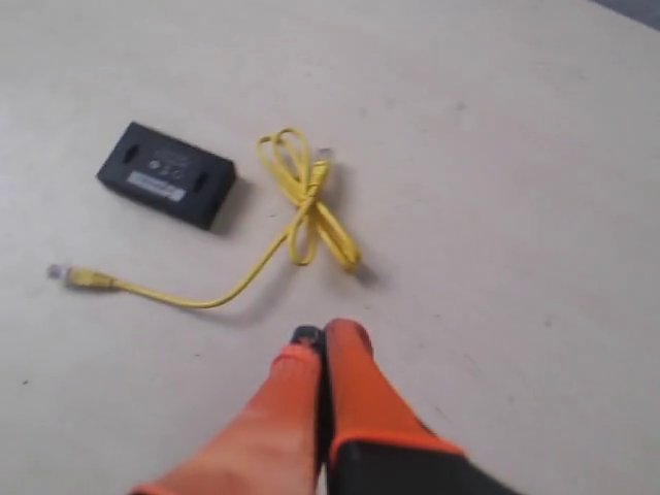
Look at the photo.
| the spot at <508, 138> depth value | 428 millimetres |
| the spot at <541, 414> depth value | 349 millimetres |
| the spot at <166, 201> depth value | 358 millimetres |
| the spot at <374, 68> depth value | 445 millimetres |
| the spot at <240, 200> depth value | 388 millimetres |
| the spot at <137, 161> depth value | 367 millimetres |
